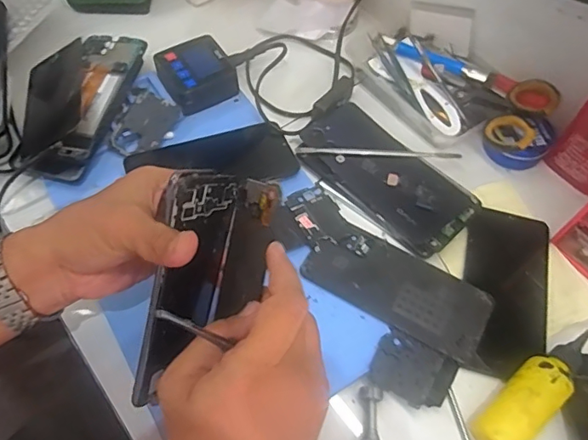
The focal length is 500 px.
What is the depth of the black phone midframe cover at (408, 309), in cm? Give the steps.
Endpoints: (311, 250), (482, 337)
Actual size ≈ 16.6 cm
Size in the image = √((482 − 311)² + (337 − 250)²) = 192 px
Depth = focal length × actual size ÷ size in the image = 500 × 16.6 ÷ 192 = 43.2 cm
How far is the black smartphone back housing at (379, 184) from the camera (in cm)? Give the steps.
Endpoints: (311, 123), (456, 234)
Actual size ≈ 17.7 cm
Size in the image = √((456 − 311)² + (234 − 123)²) = 183 px
Depth = focal length × actual size ÷ size in the image = 500 × 17.7 ÷ 183 = 48.4 cm
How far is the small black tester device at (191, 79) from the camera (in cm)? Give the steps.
Endpoints: (163, 85), (227, 57)
Actual size ≈ 7.5 cm
Size in the image = √((227 − 163)² + (85 − 57)²) = 70 px
Depth = focal length × actual size ÷ size in the image = 500 × 7.5 ÷ 70 = 53.6 cm
